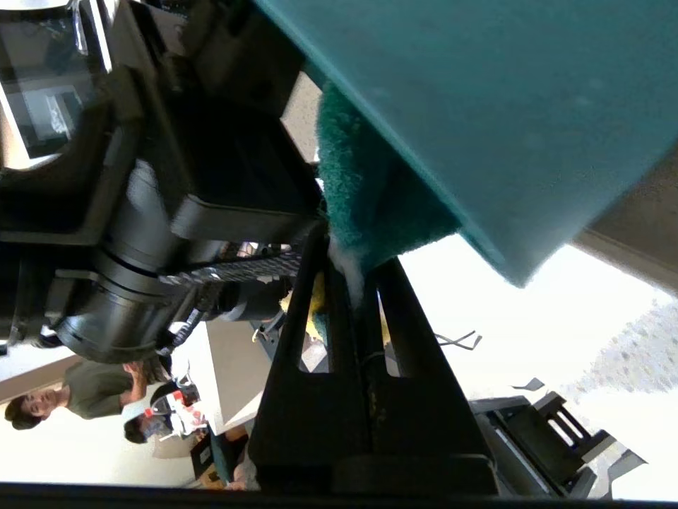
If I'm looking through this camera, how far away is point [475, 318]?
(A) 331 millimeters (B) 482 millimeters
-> A
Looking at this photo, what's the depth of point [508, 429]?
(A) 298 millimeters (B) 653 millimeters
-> B
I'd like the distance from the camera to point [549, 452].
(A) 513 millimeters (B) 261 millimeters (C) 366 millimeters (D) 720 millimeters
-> D
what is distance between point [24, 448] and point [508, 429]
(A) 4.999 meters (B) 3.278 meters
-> B
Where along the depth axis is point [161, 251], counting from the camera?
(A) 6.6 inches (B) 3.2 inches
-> A
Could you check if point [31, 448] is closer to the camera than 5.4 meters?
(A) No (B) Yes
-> B
